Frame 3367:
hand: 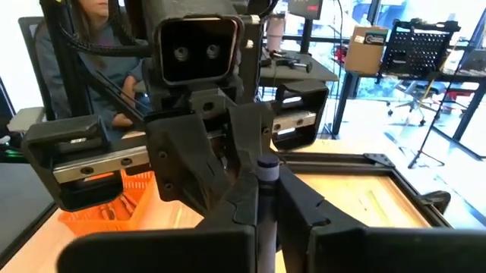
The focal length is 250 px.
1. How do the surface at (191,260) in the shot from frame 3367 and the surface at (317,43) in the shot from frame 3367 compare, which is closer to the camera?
The surface at (191,260) in the shot from frame 3367.
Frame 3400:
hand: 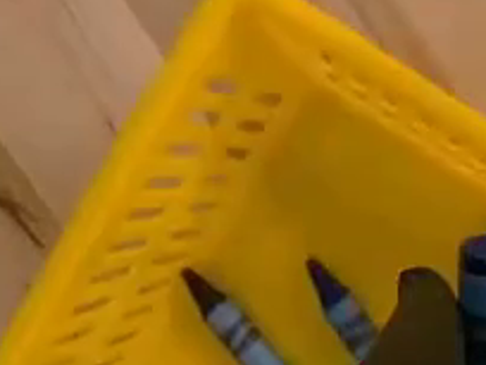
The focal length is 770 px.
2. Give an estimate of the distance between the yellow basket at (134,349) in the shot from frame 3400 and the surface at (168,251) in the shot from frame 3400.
3.0 centimetres.
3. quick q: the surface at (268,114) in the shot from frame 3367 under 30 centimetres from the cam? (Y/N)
Y.
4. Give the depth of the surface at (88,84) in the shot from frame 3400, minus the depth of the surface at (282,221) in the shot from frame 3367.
11.4 centimetres.
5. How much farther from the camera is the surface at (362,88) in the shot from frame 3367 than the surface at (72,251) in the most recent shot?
366.7 centimetres.
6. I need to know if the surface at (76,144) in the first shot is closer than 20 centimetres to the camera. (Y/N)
Y.
